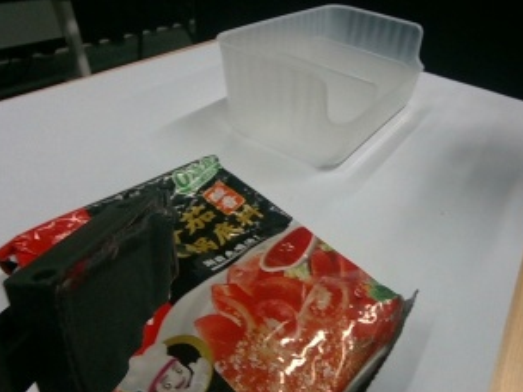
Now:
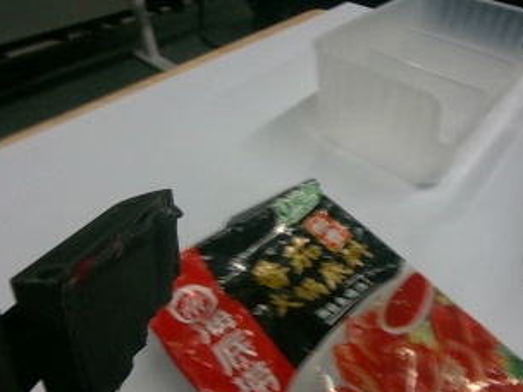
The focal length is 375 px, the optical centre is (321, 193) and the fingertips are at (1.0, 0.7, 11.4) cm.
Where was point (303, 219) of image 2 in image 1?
[200, 189]
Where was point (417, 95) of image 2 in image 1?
[307, 77]
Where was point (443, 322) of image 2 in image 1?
[319, 262]
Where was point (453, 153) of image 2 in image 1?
[350, 138]
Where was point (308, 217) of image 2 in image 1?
[206, 187]
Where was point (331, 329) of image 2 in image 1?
[214, 274]
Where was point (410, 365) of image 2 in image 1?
[281, 293]
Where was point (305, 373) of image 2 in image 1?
[180, 307]
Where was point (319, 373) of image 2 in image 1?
[193, 306]
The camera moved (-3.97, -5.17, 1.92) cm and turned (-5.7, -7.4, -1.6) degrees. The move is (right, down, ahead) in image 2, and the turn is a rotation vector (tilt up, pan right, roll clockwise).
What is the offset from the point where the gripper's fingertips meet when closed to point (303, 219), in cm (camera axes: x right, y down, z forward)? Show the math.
Same point in image 1: (200, 189)
Lens distortion: small
Without the rotation = (200, 189) rotated by (5.7, 7.4, 1.6) degrees = (252, 150)
Parallax in y = 150 - 219 = -69 px
Pixels from centre = 150 - 193 = -43 px
Depth = (focal length * move down - pixels from centre * move ahead) / parallax = (375 * (-5.17) - (-43) * 1.92) / (-69) = (-1938.75 - (-82.56)) / (-69) = -1856.19 / (-69) = 26.9 cm
Right of the camera = (x - centre x) * depth / focal length = (303 - 321) * 26.9 / 375 = -1.3 cm
Down from the camera = (y - centre y) * depth / focal length = (219 - 193) * 26.9 / 375 = 1.9 cm
From the fingertips = (right, down, depth) - fingertips = (-1.3, 1.9, 26.9) - (1.0, 0.7, 11.4) = (-2.3, 1.2, 15.5) cm
Is that point where the fingertips would close? no
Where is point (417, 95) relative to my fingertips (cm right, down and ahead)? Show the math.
Same point in image 1: (307, 77)
Lens distortion: small
Without the rotation = (307, 77) rotated by (5.7, 7.4, 1.6) degrees = (360, 34)
Parallax in y = 34 - 95 = -61 px
Pixels from centre = 34 - 193 = -159 px
Depth = (focal length * move down - pixels from centre * move ahead) / parallax = (375 * (-5.17) - (-159) * 1.92) / (-61) = (-1938.75 - (-305.28)) / (-61) = -1633.47 / (-61) = 26.8 cm
Right of the camera = (x - centre x) * depth / focal length = (417 - 321) * 26.8 / 375 = 6.9 cm
Down from the camera = (y - centre y) * depth / focal length = (95 - 193) * 26.8 / 375 = -7.0 cm
From the fingertips = (right, down, depth) - fingertips = (6.9, -7.0, 26.8) - (1.0, 0.7, 11.4) = (5.9, -7.7, 15.4) cm
Is that point where the fingertips would close? no
